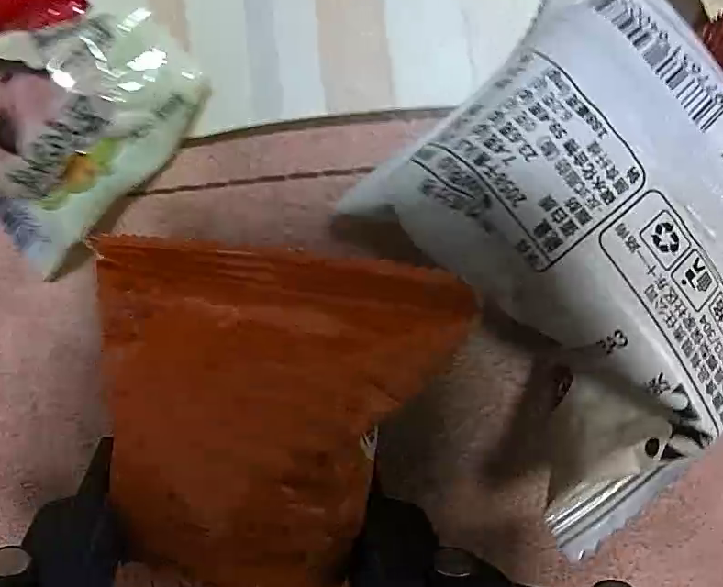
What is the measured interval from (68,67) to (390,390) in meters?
0.099

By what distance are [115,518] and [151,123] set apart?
83 millimetres

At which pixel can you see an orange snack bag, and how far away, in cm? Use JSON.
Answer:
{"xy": [261, 418], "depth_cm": 7.9}

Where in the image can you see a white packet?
[617,255]

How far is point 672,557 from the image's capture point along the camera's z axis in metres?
0.137

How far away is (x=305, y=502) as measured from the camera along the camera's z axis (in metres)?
0.082

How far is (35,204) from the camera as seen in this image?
116 millimetres

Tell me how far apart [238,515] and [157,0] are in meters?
0.111

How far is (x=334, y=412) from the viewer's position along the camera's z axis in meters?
0.079

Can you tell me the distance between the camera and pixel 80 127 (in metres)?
0.111

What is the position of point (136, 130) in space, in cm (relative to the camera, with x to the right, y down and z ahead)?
(-4.8, -3.7, 11.5)

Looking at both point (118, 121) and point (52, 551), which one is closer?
point (52, 551)

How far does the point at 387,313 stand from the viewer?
0.077m

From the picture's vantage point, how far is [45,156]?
0.111 m

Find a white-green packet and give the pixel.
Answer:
[68, 126]

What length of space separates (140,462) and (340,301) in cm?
4.1

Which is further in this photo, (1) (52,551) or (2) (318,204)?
(2) (318,204)

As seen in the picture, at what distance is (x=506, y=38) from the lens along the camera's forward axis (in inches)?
4.34

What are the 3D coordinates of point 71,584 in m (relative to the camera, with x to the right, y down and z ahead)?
(-0.039, 0.042, 0.065)
